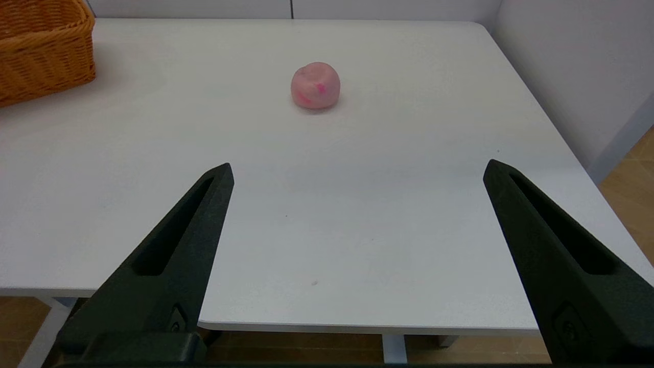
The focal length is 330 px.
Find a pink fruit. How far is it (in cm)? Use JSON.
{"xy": [317, 82], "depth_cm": 39.1}
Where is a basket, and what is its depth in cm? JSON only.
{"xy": [64, 68], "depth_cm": 42.9}
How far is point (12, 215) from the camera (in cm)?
29.6
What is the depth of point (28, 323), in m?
0.79
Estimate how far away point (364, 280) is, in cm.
24.8
